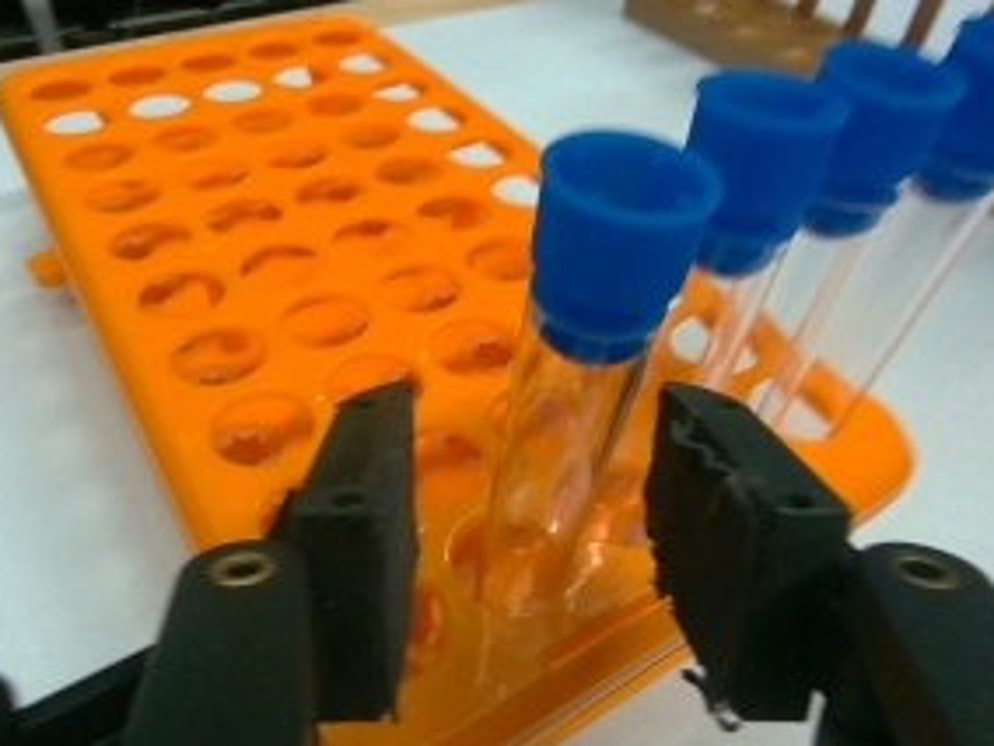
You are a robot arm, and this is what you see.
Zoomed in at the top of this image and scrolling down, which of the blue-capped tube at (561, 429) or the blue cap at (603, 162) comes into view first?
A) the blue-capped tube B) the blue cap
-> B
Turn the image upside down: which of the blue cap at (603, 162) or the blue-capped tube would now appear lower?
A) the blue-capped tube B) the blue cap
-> B
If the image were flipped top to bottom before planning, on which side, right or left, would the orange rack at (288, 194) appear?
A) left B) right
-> A
